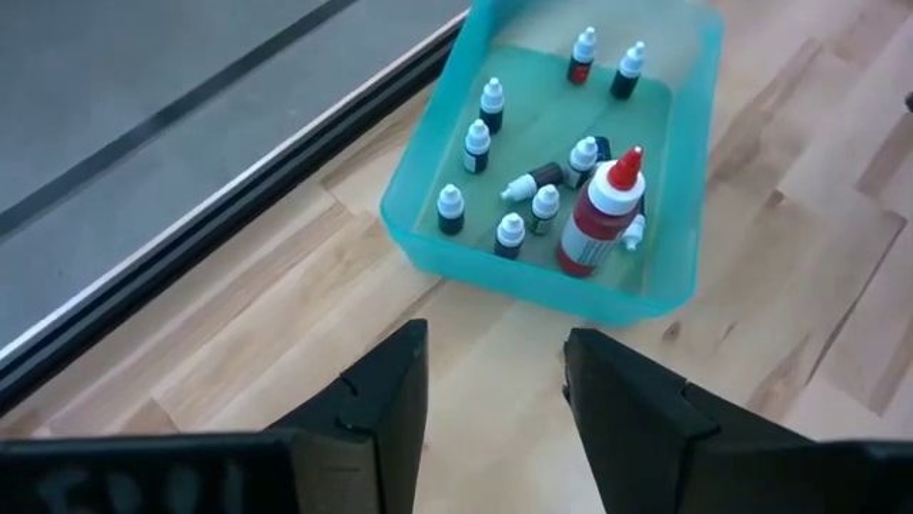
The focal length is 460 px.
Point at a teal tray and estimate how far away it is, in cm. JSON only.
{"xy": [518, 34], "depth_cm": 41.9}
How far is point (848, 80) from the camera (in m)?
0.408
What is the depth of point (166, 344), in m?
0.309
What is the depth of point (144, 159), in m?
1.409
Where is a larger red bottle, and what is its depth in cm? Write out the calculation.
Pixel: (604, 214)
Edges: (581, 196), (627, 225)
Size in pixels = sqrt((627 - 581)^2 + (225 - 196)^2) = 54 px
Real size ≈ 3.0 cm
Distance from the camera = focal length * real size / size in pixels = 460 * 3.0 / 54 = 25.6 cm
